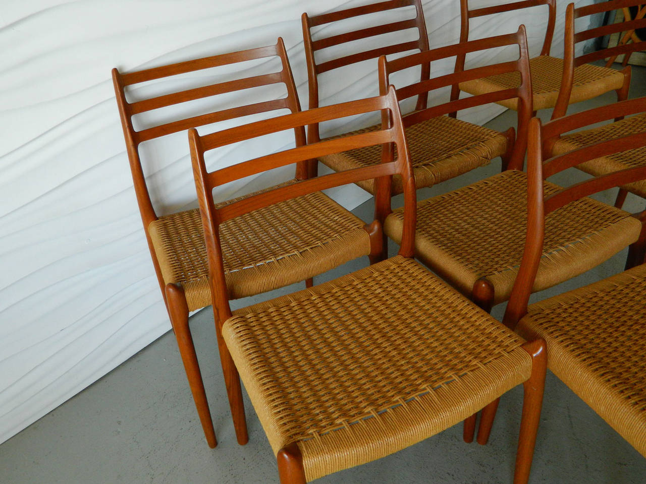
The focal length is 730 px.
How far is the wooden chair frame located at (183, 124) from where the picture was taken? Use m.
roughly 1.67 meters
Give the depth of the chair backrest located at (303, 186) relative to the camera. Use m.
roughly 1.40 meters
How do the horizontal wooden slat located at (298, 156) and the surface at (156, 0) compare, which is closer to the camera?
the horizontal wooden slat located at (298, 156)
Looking at this photo, is the surface at (141, 372) or the surface at (286, 236) farther from where the picture was taken?
the surface at (141, 372)
